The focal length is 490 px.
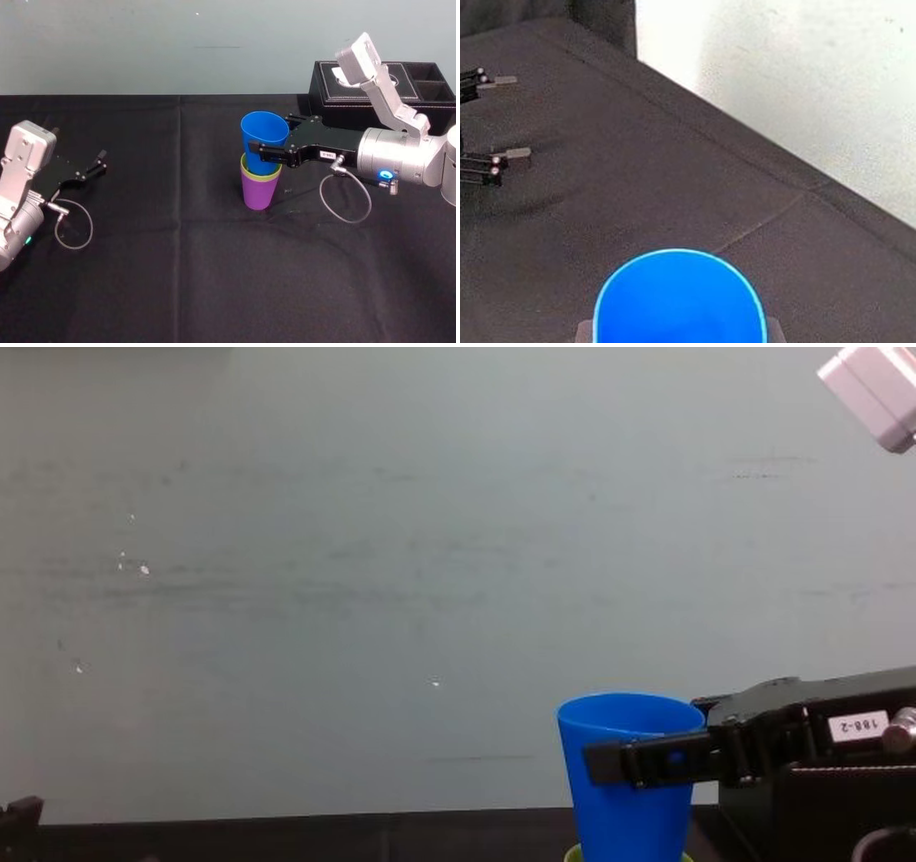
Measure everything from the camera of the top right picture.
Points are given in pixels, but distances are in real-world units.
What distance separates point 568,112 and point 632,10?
0.402 meters

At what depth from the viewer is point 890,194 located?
30.51 inches

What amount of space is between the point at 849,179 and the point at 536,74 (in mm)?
523

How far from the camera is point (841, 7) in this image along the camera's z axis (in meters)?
0.731

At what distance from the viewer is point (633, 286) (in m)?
0.178

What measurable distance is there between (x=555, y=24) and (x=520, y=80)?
192mm

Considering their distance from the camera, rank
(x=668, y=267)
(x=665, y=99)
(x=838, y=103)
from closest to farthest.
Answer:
(x=668, y=267)
(x=665, y=99)
(x=838, y=103)

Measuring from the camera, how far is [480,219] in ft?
1.436

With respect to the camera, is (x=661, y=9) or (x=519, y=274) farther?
(x=661, y=9)

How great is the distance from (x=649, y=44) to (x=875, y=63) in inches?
23.56

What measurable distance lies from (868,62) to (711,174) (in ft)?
1.184

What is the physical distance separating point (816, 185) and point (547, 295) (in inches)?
10.74

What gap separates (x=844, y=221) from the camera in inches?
17.58

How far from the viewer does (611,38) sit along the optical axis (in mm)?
922

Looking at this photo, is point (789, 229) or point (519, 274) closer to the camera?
point (519, 274)

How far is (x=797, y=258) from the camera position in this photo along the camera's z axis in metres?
0.411

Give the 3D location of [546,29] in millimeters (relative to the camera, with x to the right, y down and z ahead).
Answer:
(-228, -228, 787)

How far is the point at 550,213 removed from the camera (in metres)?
0.448

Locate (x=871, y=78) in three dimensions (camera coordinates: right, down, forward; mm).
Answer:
(261, -131, 732)

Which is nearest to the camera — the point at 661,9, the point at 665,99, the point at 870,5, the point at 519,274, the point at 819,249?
the point at 519,274

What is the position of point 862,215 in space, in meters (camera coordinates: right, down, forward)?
(0.157, 0.041, 0.452)

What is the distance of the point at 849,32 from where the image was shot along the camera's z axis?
28.94 inches

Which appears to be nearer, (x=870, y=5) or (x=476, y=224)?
(x=476, y=224)
